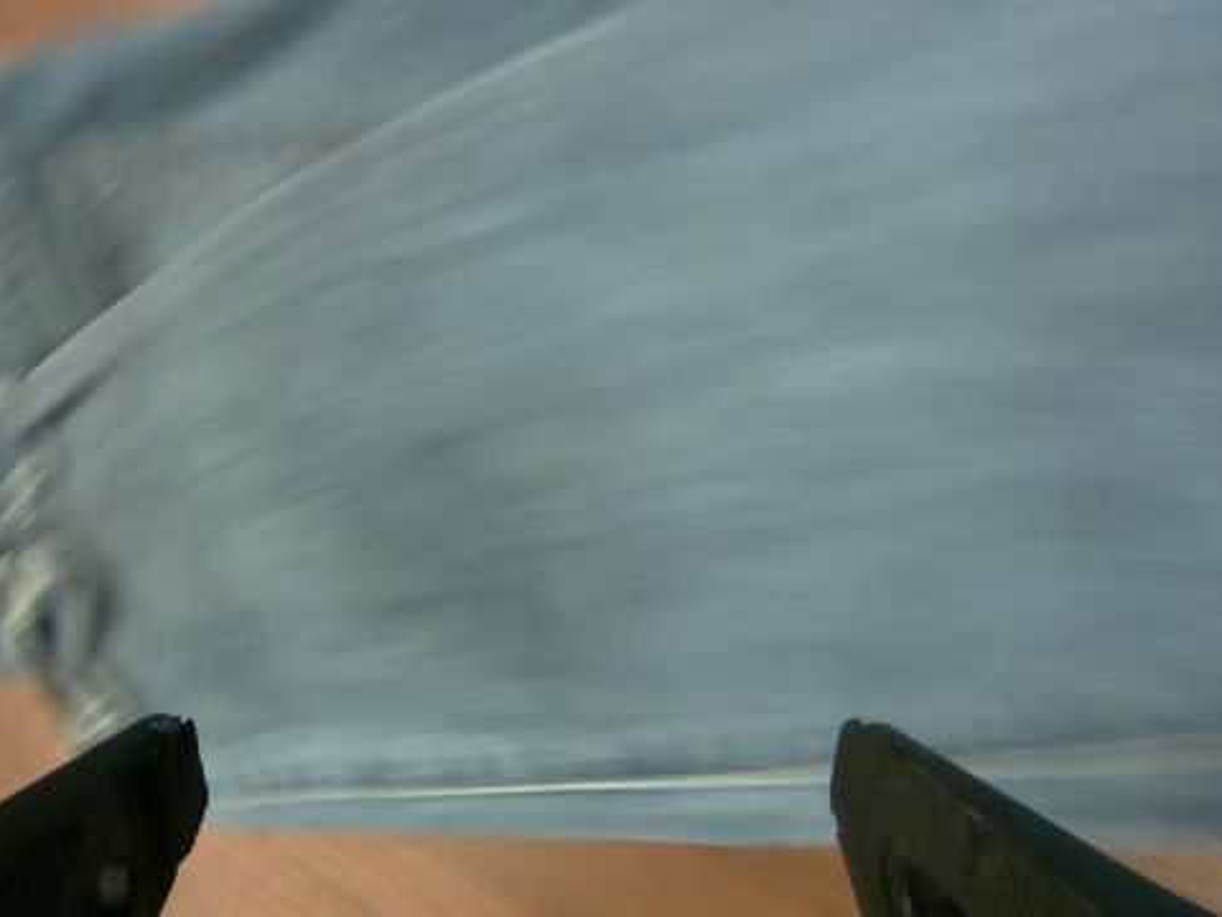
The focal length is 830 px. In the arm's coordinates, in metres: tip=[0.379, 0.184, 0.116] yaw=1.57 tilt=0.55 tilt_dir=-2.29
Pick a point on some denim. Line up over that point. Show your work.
Denim: at (561, 393)
Where the gripper would land: (728, 557)
Gap right in the image ≈ -0.046 m
Gap up in the image ≈ 0.041 m
Image right, in the arm's axes = (cos(yaw), sin(yaw)) = (cos(1.57), sin(1.57)) = (0.001, 1.000)
Image up, in the arm's axes = (-sin(yaw), cos(yaw)) = (-1.000, 0.001)
Move = gap right * image right + gap up * image up = -0.046 * (0.001, 1.000) + 0.041 * (-1.000, 0.001) = (-0.041, -0.046) m
Target = tip + move = (0.379, 0.184) + (-0.041, -0.046) = (0.338, 0.138) m
Length of the move = sqrt((-0.041)^2 + (-0.046)^2) = 0.062 m
Lined up before moving (within 0.02 m)? 0.062 >= 0.02, so no
